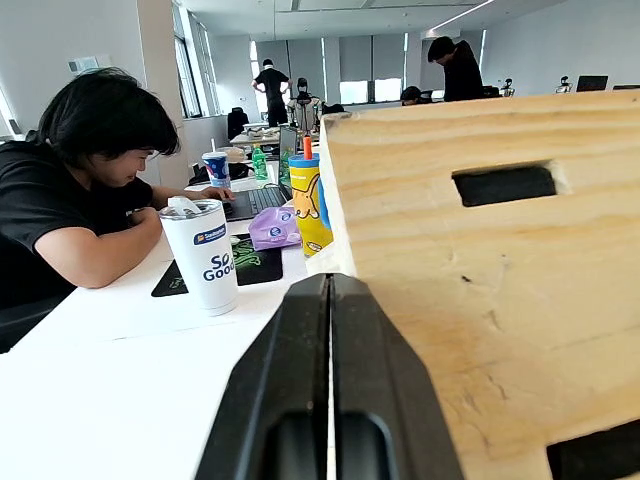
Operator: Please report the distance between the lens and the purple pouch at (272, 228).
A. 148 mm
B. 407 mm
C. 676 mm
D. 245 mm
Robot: C. 676 mm
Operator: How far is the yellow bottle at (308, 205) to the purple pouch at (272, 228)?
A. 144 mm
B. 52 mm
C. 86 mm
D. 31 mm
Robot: A. 144 mm
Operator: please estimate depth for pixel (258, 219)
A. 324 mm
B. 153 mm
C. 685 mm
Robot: C. 685 mm
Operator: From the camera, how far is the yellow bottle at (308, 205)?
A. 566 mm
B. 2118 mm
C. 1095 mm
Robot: A. 566 mm
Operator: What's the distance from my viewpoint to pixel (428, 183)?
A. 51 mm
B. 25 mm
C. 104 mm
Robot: C. 104 mm
